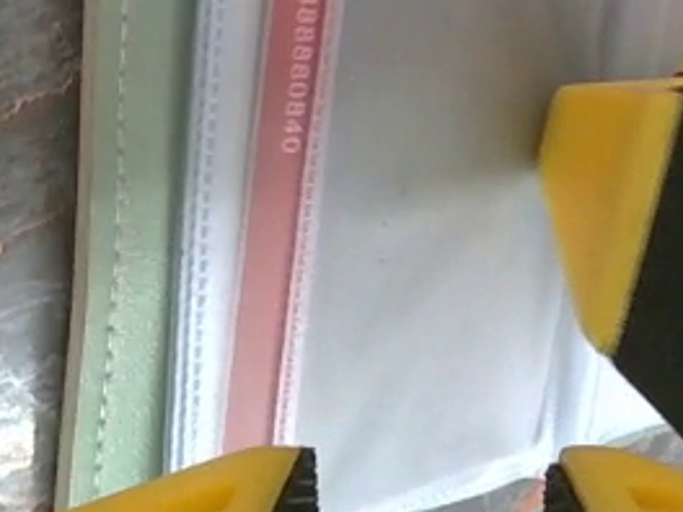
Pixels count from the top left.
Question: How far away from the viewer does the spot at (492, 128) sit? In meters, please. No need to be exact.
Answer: approximately 0.15 m

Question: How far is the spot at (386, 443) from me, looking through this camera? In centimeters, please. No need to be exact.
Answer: approximately 16 cm

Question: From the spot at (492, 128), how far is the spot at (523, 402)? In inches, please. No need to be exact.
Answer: approximately 2 in

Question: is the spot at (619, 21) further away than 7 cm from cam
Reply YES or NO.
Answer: YES

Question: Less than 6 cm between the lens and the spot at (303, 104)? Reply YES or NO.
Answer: NO

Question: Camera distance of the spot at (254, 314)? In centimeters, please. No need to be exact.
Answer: approximately 14 cm

